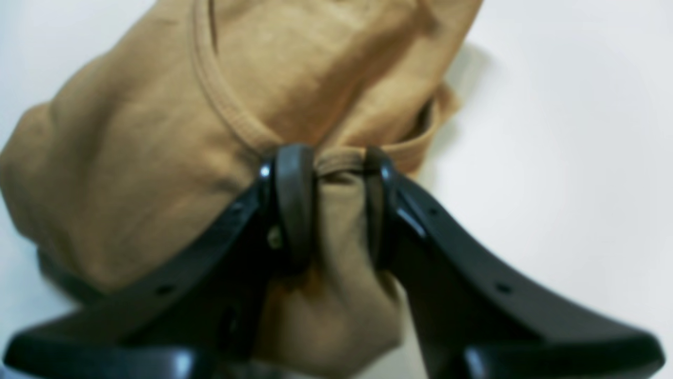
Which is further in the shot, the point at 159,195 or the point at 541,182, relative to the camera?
the point at 541,182

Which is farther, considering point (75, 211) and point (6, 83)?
point (6, 83)

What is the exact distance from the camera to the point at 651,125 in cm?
14.4

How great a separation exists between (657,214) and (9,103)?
1.083 ft

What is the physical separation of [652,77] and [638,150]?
5.2 centimetres

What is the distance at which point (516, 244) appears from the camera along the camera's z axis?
124 mm

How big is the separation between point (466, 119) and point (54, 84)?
0.224m

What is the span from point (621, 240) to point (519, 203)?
45mm

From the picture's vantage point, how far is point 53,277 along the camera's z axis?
0.124 metres

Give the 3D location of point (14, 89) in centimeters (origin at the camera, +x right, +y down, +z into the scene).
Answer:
(-17.9, -5.6, 15.6)

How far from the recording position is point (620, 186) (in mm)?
132

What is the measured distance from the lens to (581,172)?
135 millimetres

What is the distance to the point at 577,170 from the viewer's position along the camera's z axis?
135mm

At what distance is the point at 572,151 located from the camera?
0.454 ft

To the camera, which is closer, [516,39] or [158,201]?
[158,201]

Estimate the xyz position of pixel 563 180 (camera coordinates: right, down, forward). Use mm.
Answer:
(106, -4, 134)

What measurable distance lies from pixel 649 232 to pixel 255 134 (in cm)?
17.3

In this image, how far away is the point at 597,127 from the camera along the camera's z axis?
14.3 cm

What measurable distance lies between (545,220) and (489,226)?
0.025 m

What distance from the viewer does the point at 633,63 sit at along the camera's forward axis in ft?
0.516

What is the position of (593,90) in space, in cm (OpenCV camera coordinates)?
(13.6, -5.2, 15.1)
